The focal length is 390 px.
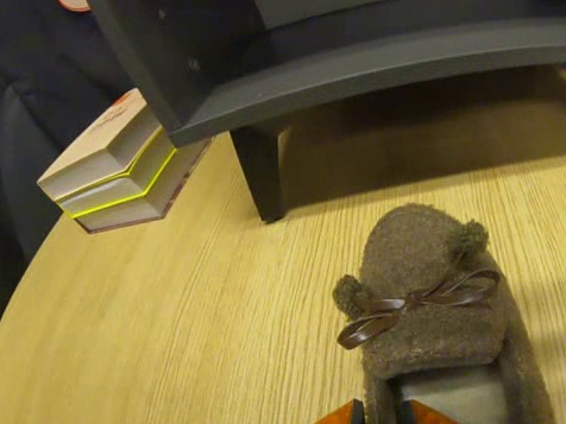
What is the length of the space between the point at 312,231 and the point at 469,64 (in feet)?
0.566

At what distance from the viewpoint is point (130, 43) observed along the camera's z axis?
21.4 centimetres

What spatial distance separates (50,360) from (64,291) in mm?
102

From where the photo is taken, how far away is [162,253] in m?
0.359

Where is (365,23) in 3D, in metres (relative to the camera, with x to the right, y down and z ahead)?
(0.064, -0.201, 0.314)

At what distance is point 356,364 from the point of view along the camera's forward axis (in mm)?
193

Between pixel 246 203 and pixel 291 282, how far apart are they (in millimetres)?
121

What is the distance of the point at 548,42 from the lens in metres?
0.172

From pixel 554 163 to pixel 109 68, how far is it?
0.770 m

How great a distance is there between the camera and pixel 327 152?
1.194ft

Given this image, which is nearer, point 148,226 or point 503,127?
point 503,127

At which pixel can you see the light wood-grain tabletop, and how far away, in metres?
(138, 341), 0.284 metres

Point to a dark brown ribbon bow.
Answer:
(417, 299)

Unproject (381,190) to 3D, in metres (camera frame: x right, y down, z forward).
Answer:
(0.074, -0.020, 0.292)

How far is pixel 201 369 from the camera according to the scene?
237 millimetres

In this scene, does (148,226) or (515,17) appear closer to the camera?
(515,17)

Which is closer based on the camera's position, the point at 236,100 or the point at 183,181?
the point at 236,100

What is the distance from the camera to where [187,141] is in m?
0.254

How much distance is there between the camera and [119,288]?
0.350 meters
